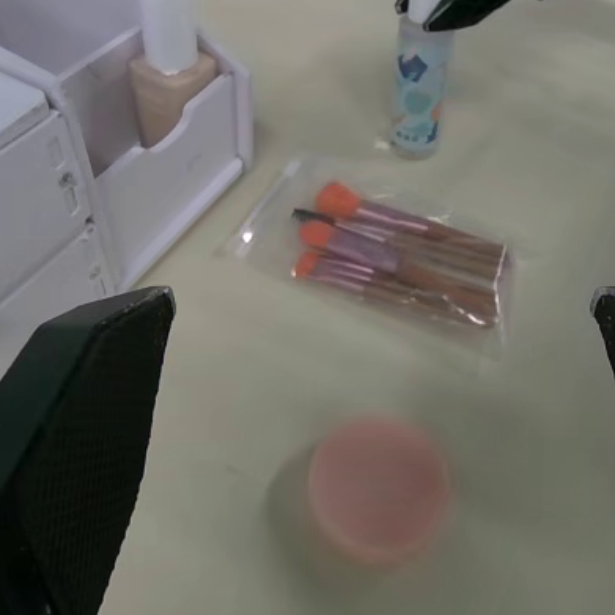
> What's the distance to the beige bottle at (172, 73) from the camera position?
11.6 in
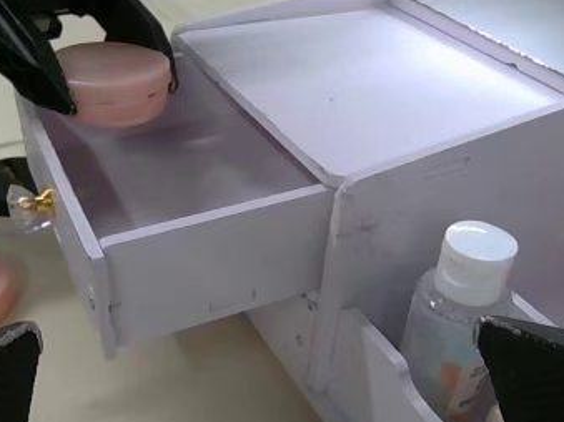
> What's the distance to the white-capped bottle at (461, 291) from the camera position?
8.2 in
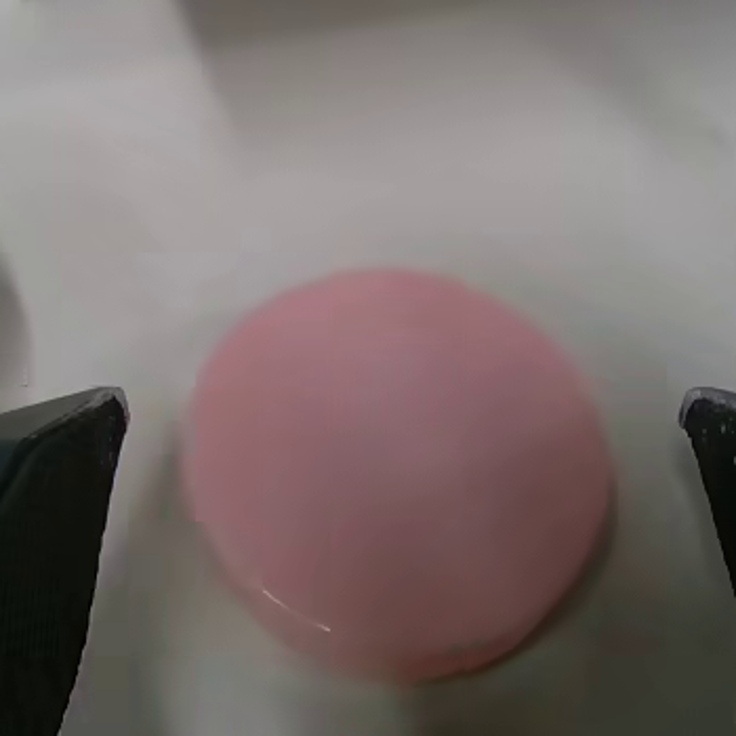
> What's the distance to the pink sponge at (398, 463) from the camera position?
4.0 in
